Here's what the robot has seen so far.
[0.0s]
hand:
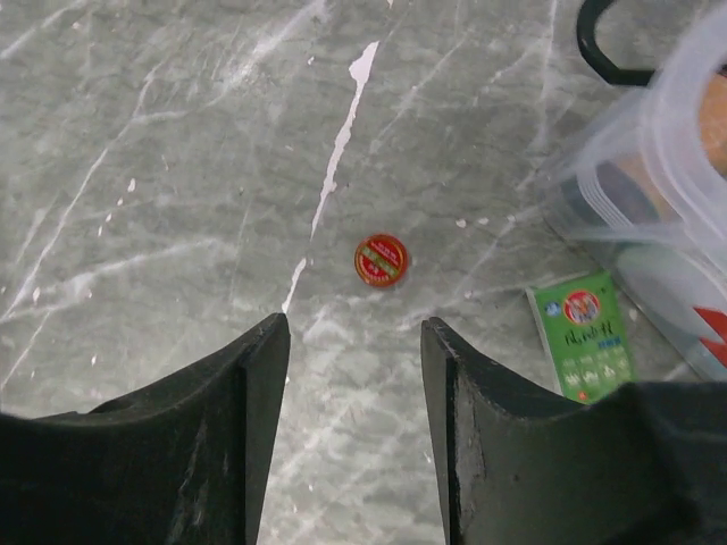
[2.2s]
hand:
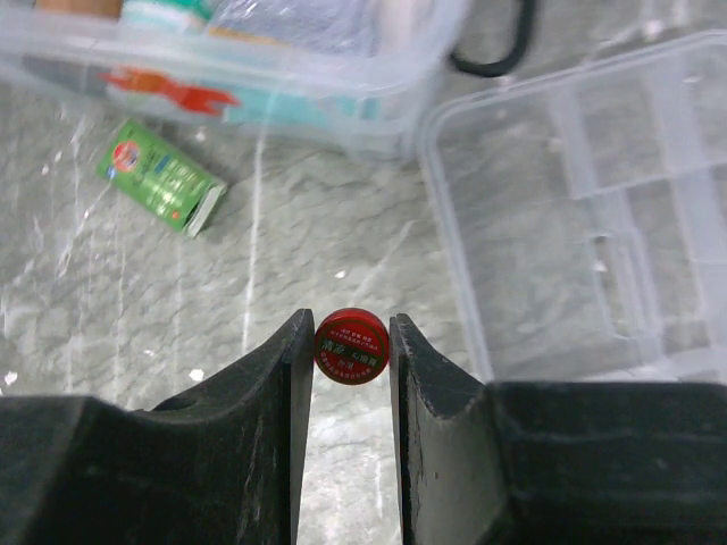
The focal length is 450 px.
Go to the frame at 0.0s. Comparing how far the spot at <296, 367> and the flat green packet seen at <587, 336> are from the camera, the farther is the spot at <296, 367>.
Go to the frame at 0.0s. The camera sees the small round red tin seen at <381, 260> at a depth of 21.7 cm.
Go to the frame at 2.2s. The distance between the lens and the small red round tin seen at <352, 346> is 14.6 cm.
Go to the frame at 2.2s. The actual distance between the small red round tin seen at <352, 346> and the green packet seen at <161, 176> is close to 14.5 cm.
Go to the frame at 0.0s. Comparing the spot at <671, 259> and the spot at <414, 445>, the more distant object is the spot at <414, 445>.
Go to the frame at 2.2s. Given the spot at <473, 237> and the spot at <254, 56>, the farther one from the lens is the spot at <473, 237>.
